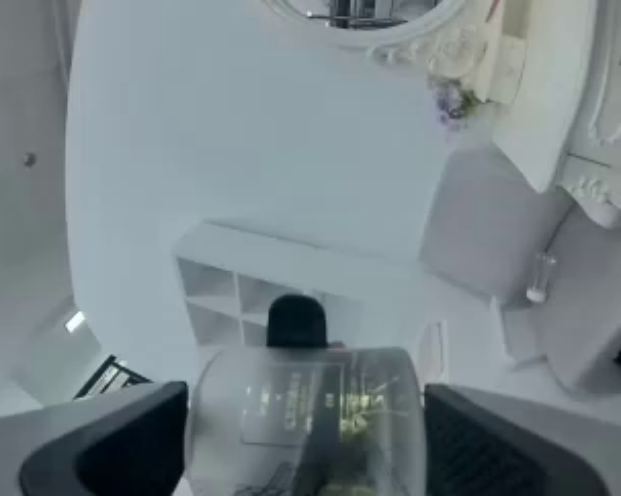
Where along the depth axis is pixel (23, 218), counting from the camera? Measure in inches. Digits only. 137.6
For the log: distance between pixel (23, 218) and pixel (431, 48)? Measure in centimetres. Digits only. 530.0
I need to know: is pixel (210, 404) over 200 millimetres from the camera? nope
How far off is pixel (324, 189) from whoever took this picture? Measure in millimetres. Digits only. 1168
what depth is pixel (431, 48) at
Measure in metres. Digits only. 0.755
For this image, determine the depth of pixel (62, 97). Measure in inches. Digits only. 142.8
